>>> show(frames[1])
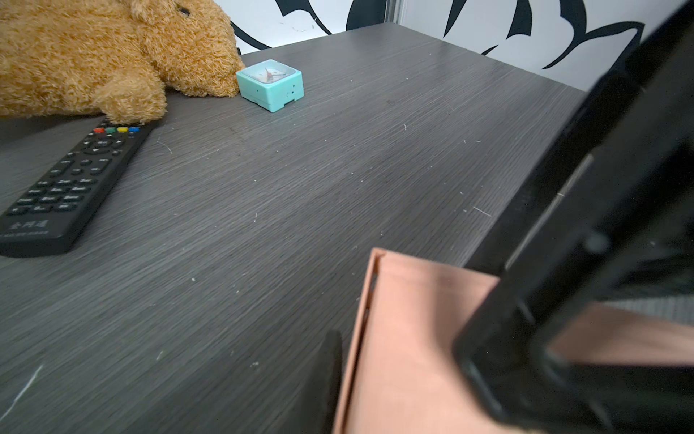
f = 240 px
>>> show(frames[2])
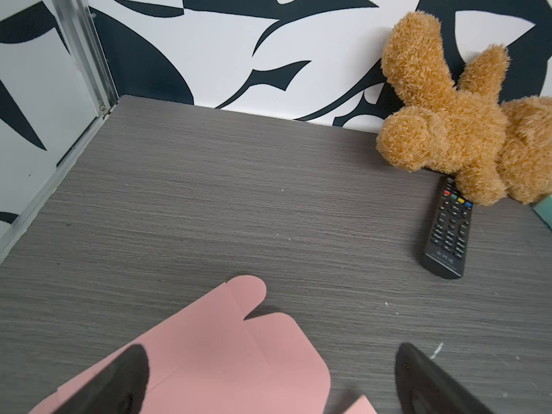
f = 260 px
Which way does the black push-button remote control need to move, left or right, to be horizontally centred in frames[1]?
right

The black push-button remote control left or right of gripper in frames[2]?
right

